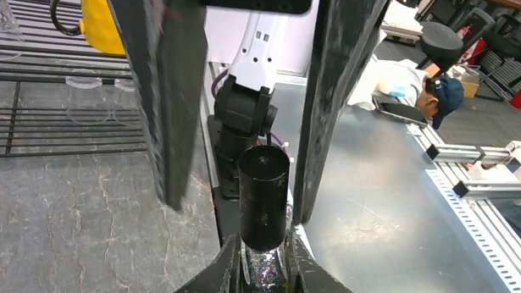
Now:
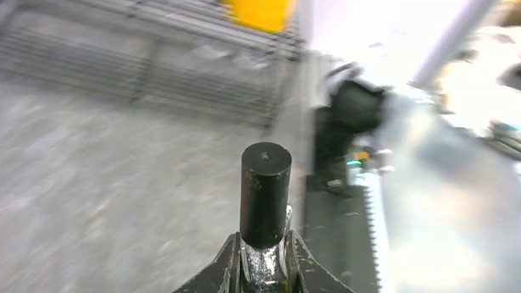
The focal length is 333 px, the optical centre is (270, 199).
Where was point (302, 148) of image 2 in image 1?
[203, 162]
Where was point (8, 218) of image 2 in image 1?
out of view
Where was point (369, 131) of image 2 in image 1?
[265, 129]
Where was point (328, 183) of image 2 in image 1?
[238, 189]
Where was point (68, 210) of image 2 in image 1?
out of view
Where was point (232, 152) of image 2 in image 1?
[130, 184]
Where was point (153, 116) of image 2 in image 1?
[32, 168]
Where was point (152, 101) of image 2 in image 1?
[28, 151]
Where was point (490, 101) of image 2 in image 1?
[369, 76]
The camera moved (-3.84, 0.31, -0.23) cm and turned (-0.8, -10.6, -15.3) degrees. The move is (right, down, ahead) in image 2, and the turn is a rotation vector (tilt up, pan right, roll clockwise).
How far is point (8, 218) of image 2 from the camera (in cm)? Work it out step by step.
Match in image 1: out of view, so can't triangulate
Depth by eye ≈ 36.0 cm
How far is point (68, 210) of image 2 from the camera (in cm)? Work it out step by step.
Match in image 1: out of view, so can't triangulate
Depth by eye ≈ 38.4 cm
